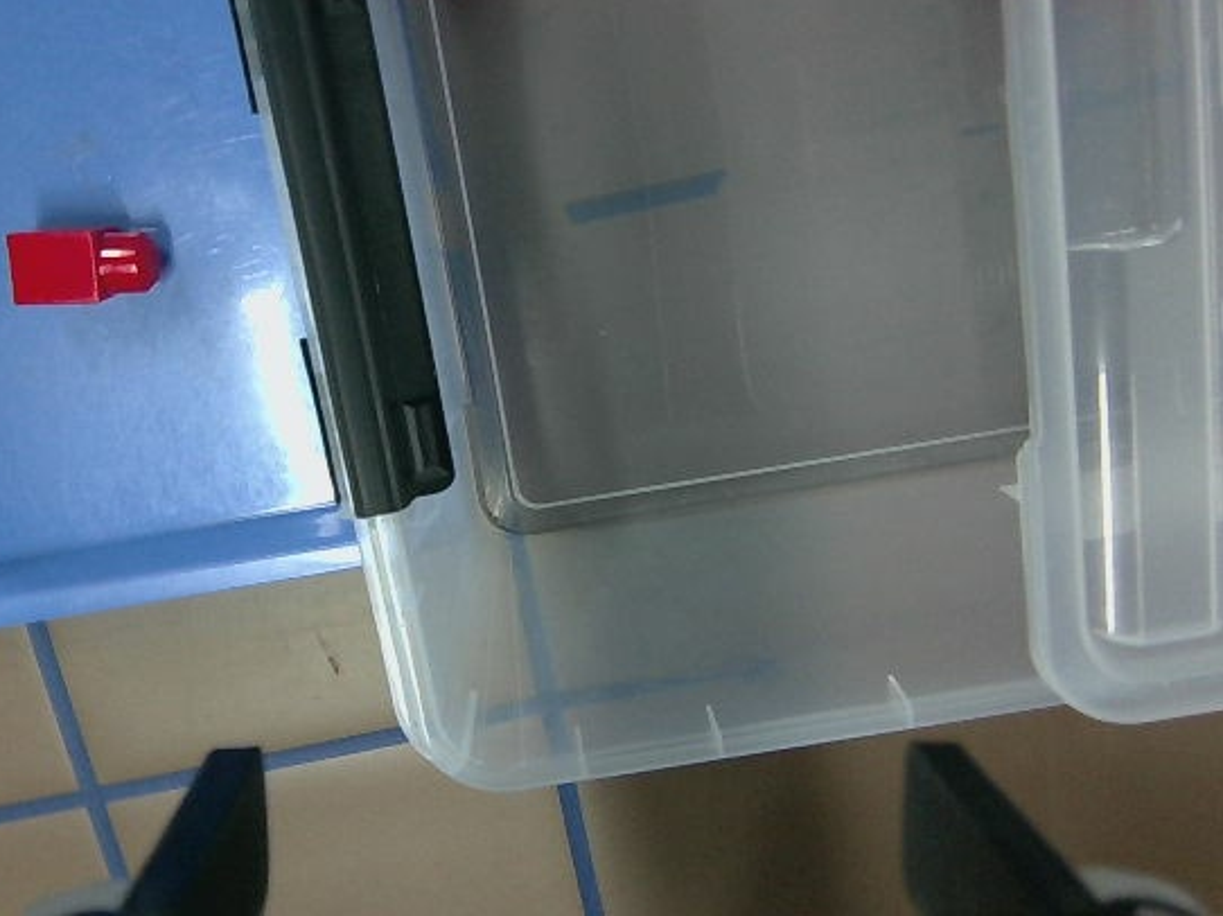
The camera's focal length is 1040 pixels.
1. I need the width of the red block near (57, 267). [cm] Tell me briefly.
Probably around 3.1 centimeters.
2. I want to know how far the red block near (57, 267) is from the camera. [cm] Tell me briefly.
44.4 centimeters from the camera.
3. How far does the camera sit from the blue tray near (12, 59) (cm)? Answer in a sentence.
It's 45.6 centimeters away.
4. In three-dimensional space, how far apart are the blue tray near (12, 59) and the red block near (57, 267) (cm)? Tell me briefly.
Best guess: 9.6 centimeters.
